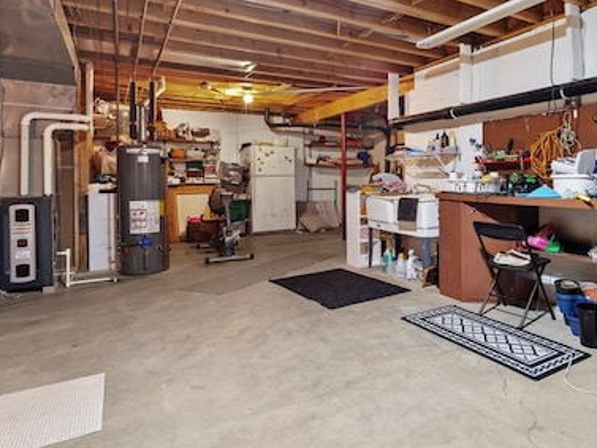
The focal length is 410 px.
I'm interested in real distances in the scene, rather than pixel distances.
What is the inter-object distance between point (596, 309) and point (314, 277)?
2949mm

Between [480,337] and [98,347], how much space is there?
2.67 metres

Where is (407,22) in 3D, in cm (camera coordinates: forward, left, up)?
(408, -118, 216)

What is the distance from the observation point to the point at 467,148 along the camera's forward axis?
14.6 feet

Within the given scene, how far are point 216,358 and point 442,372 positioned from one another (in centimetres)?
145

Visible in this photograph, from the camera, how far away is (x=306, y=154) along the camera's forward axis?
919 cm

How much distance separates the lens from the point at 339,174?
9.50 meters

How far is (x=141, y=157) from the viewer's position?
543 cm

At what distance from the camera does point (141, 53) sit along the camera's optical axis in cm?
511

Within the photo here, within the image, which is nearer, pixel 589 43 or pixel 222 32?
pixel 589 43

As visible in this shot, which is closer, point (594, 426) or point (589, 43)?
point (594, 426)

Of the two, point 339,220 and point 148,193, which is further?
point 339,220

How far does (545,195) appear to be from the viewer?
9.30ft

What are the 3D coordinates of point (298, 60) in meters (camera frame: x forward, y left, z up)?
(5.33, -0.03, 2.17)

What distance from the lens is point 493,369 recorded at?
238 cm

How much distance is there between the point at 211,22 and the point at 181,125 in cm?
414

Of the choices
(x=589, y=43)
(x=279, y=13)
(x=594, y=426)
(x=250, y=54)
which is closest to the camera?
(x=594, y=426)

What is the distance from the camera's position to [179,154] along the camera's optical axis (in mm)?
8033

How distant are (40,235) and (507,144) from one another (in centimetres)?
495

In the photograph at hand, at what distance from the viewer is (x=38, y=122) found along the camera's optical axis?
5011 mm

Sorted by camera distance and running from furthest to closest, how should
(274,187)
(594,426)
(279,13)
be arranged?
(274,187) > (279,13) > (594,426)

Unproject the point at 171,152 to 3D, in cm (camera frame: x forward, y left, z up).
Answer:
(800, 222, 136)

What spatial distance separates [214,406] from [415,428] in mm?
1027
